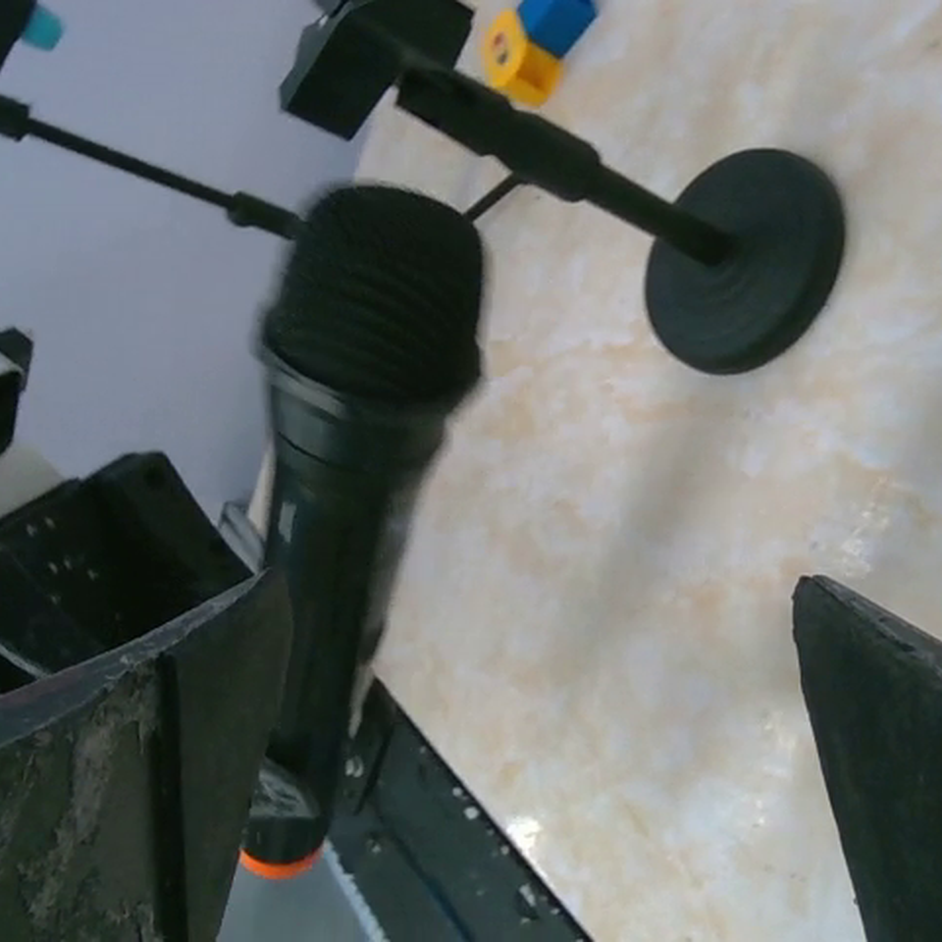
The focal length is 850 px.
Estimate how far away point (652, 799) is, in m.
0.40
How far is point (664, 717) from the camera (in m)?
0.40
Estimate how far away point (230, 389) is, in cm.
82.6
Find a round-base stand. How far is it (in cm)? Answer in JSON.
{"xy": [732, 309], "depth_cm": 39.3}
